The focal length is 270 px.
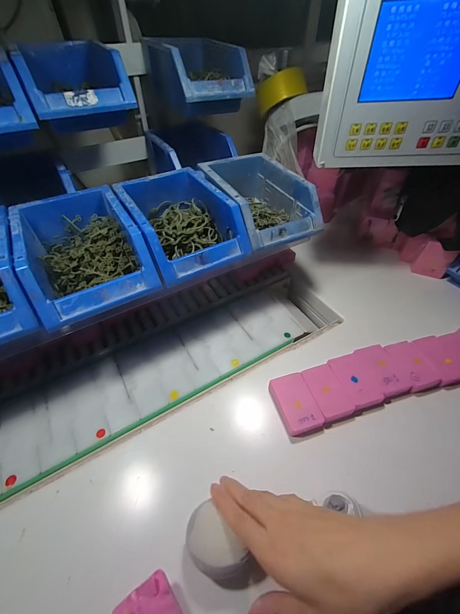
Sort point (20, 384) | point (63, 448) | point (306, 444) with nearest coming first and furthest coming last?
point (63, 448) → point (20, 384) → point (306, 444)

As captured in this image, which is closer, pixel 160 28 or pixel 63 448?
pixel 63 448

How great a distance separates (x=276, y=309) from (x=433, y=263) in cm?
32.0

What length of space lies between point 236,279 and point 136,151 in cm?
33.5

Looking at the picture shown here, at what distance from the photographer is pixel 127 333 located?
449 mm

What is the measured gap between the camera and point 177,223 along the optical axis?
0.375 m

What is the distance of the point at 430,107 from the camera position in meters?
0.319

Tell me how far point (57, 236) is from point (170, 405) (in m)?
0.277

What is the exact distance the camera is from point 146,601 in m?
0.215

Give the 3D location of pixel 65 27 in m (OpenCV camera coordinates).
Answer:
(-0.371, -0.630, 0.616)

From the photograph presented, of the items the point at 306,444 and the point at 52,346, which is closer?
the point at 52,346

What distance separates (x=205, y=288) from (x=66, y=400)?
10.84 inches

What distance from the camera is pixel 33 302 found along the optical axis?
0.267 meters

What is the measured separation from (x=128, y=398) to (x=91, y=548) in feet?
1.324

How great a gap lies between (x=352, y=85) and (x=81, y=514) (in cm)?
79.6

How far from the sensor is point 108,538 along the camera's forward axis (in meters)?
0.552

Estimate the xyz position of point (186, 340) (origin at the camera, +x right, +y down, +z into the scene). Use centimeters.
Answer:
(-6.7, 5.1, 42.1)

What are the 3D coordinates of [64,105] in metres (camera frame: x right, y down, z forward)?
(-0.204, -0.249, 0.337)

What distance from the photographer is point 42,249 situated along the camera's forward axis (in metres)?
0.371

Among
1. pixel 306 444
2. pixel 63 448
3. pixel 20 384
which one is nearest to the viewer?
pixel 63 448

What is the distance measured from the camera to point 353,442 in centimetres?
64.3

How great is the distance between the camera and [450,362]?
383 mm
